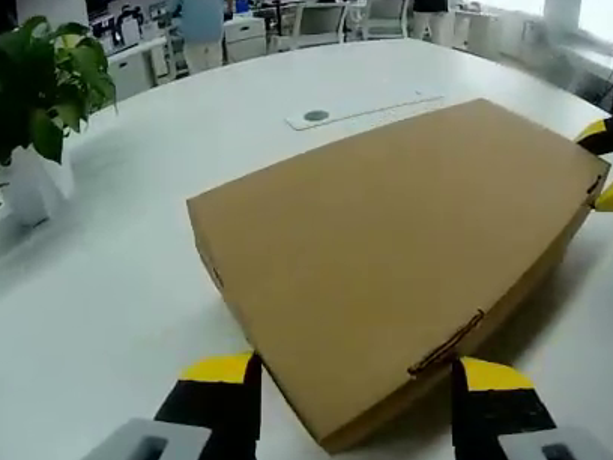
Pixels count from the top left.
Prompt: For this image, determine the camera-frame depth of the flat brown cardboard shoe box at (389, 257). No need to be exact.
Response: 13 cm

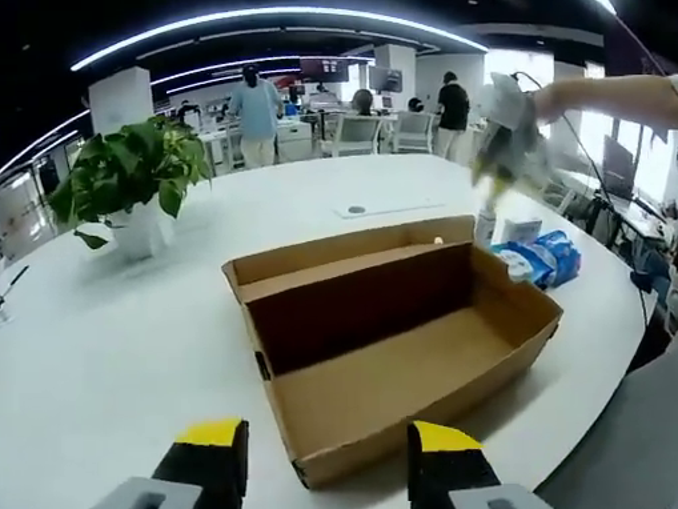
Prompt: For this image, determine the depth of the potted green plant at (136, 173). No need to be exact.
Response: 39 cm

